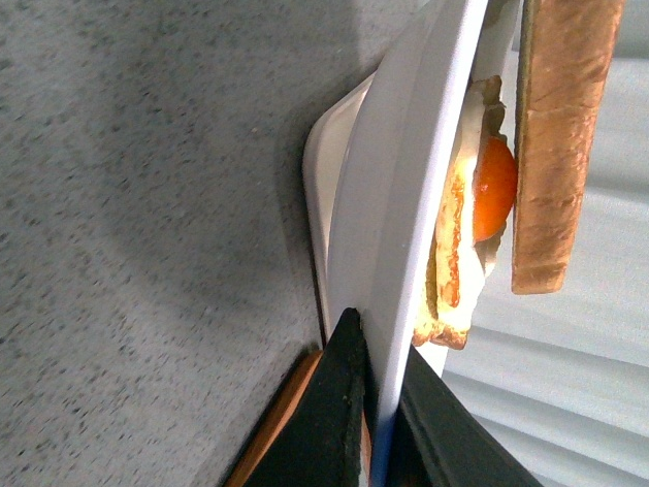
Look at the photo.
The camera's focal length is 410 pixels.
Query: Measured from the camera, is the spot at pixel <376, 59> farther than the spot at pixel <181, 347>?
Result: yes
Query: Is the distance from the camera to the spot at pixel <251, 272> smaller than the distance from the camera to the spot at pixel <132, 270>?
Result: no
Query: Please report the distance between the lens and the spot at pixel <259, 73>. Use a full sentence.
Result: From the lens, the spot at pixel <259, 73> is about 20.0 cm away.
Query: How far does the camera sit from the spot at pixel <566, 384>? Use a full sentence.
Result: Looking through the camera, the spot at pixel <566, 384> is about 58.1 cm away.
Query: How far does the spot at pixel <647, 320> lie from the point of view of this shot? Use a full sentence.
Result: In this image, the depth of the spot at pixel <647, 320> is roughly 46.9 cm.
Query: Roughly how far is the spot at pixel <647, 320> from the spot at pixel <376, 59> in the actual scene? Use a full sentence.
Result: From the spot at pixel <647, 320> to the spot at pixel <376, 59> it is 42.8 cm.
